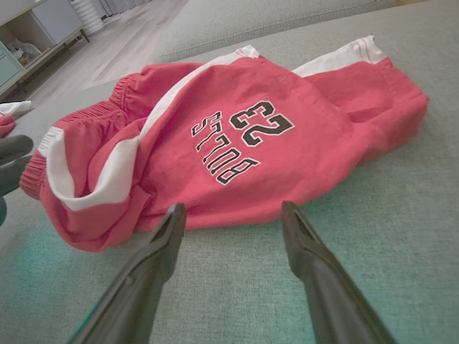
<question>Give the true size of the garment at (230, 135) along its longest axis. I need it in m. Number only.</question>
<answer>0.247</answer>
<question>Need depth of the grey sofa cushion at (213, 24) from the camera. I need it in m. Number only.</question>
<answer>0.517</answer>
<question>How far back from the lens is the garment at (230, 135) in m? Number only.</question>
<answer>0.155</answer>
